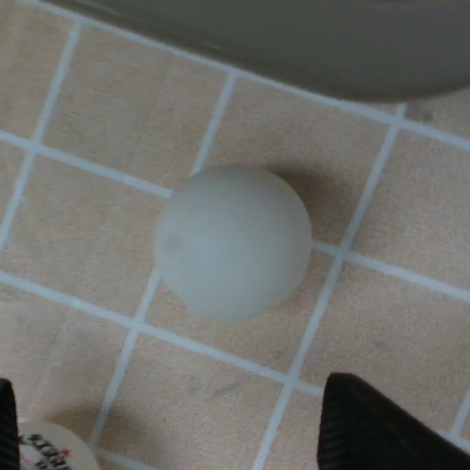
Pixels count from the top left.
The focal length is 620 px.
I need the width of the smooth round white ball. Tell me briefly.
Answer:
Roughly 4.2cm.
